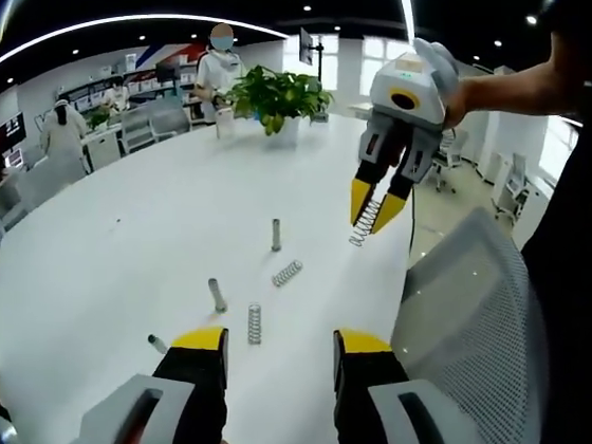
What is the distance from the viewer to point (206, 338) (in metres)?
0.087

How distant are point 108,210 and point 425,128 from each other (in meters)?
0.685

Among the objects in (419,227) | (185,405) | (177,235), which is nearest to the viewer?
(185,405)

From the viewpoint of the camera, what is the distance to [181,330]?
0.233m

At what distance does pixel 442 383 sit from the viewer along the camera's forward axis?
0.159 m

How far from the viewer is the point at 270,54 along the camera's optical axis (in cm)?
480.7

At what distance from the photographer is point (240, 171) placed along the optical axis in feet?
2.093

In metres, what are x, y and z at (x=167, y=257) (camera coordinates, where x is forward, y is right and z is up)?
(0.335, -0.220, -0.060)

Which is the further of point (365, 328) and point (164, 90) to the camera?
point (164, 90)

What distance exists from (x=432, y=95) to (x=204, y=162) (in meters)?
0.716

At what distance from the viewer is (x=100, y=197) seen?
502mm

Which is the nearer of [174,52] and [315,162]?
[315,162]

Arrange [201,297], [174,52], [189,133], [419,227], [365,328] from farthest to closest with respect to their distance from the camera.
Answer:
[174,52]
[419,227]
[189,133]
[201,297]
[365,328]

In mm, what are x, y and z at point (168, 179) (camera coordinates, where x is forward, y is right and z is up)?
(591, -384, 133)

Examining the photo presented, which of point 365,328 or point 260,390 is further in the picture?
point 365,328

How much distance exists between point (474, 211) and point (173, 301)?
448 millimetres

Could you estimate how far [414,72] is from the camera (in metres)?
0.135

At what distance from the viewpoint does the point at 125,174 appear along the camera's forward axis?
0.638 m

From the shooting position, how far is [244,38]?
4.529m

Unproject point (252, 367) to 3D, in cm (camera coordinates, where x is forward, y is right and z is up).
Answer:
(20.7, -4.7, -16.2)

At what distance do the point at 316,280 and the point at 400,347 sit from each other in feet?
0.534

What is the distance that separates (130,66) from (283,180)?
18.832 feet

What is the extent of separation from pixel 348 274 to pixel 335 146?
71.2 cm
